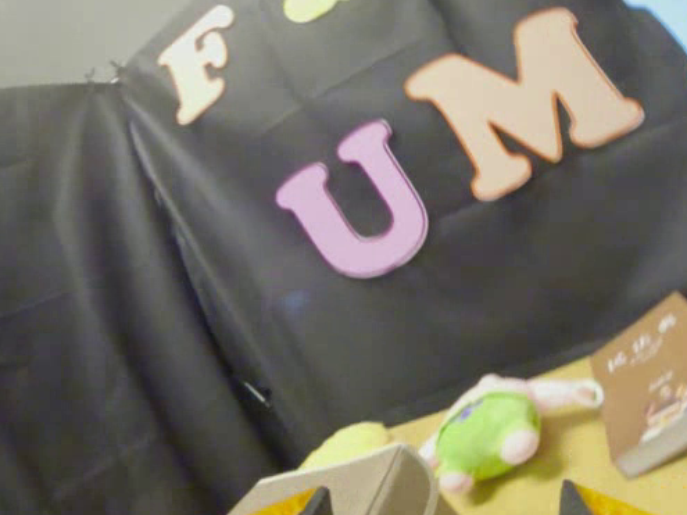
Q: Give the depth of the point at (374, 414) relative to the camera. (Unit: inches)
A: 39.6 inches
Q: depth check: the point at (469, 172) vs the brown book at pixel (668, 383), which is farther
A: the point at (469, 172)
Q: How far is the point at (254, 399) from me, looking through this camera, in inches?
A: 43.2 inches
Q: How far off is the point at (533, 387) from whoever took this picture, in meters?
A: 0.501 meters
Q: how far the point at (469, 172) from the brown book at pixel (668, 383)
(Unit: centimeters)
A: 57.1 centimeters
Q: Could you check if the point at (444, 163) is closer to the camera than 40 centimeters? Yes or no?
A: no
